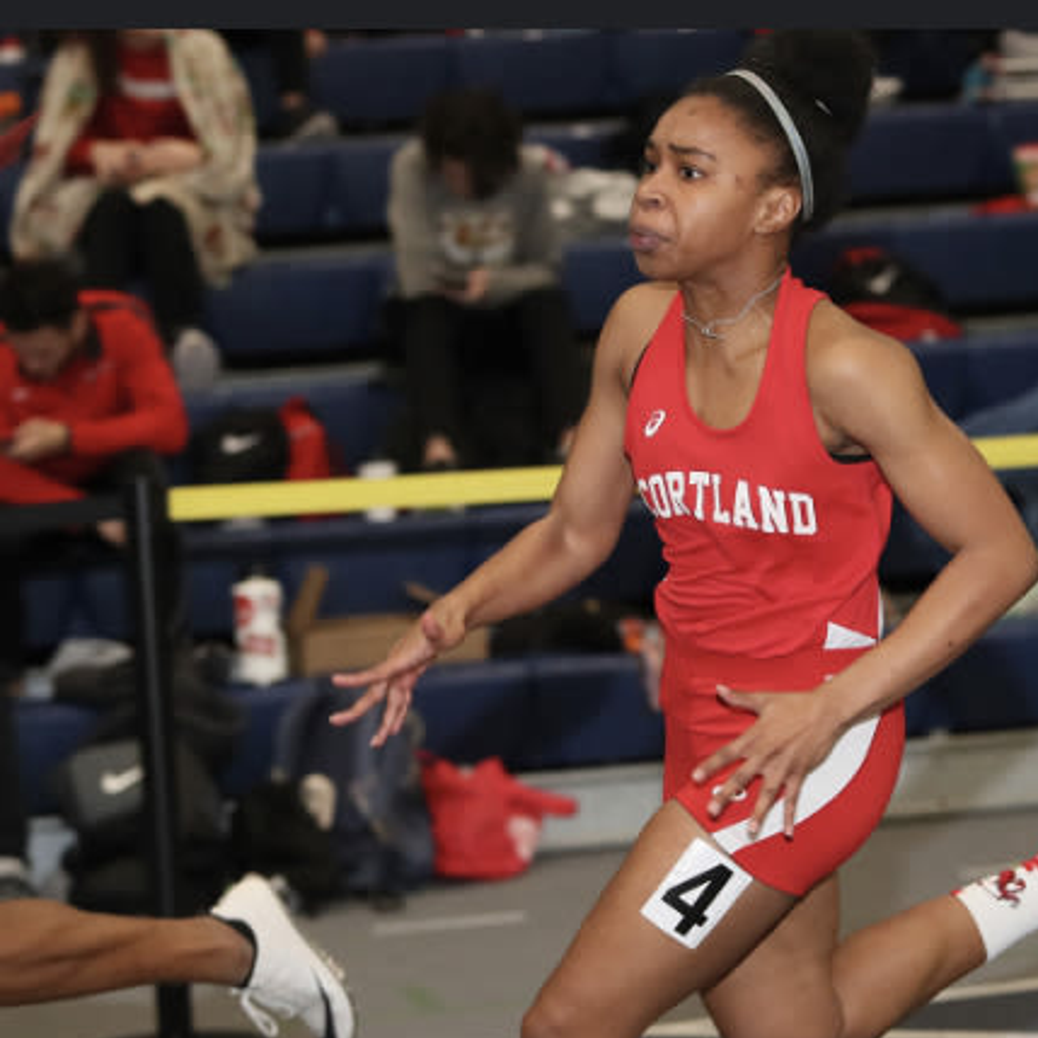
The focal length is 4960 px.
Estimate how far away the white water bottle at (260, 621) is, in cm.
1443.0
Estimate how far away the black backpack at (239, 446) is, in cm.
1525.8
